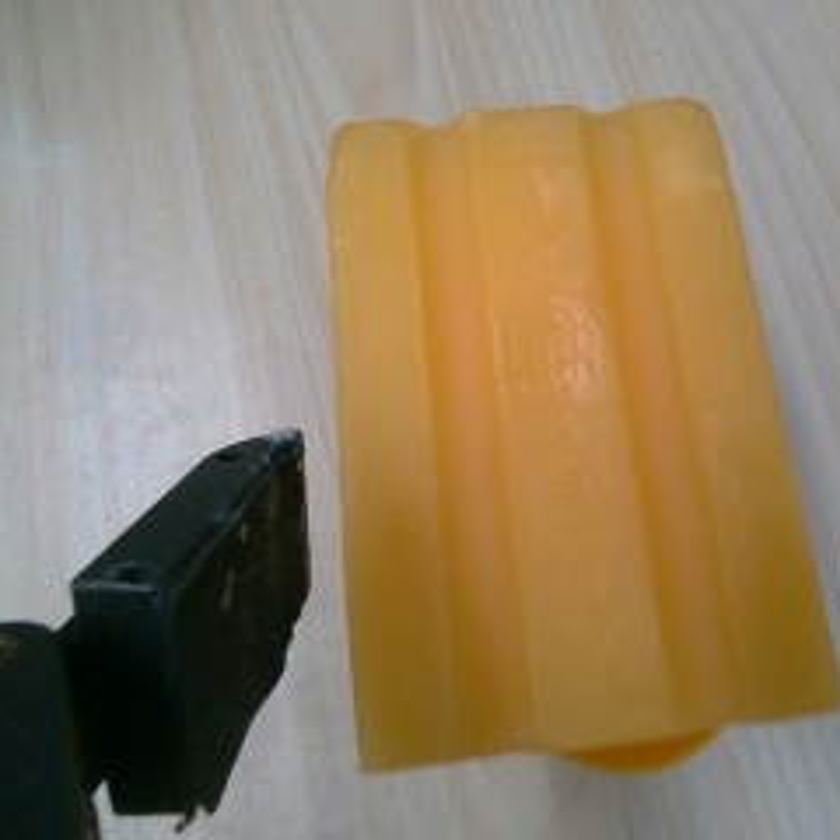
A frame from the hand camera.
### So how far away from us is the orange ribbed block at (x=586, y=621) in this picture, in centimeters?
11 cm

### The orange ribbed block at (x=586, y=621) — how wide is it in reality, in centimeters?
7 cm

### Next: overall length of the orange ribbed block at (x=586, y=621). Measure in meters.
0.12 m

